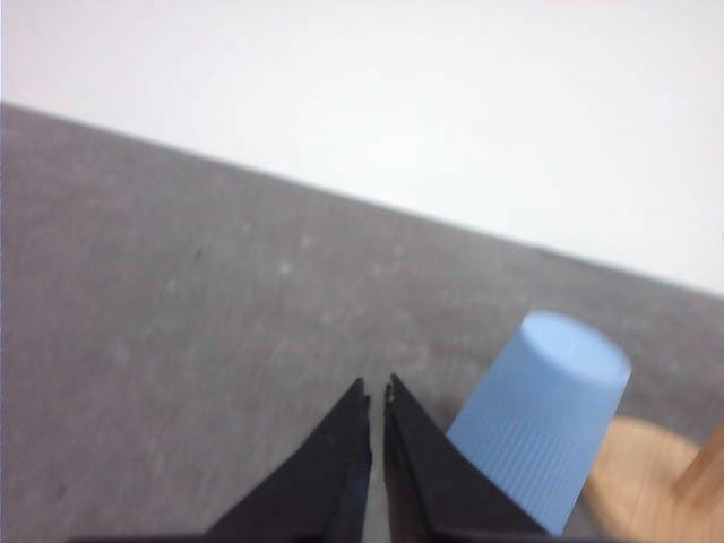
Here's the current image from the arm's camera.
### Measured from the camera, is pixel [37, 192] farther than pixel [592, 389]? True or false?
true

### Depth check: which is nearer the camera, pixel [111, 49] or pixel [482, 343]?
pixel [482, 343]

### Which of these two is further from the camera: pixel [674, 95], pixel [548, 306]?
pixel [674, 95]

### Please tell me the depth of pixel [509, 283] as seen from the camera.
63.6 cm

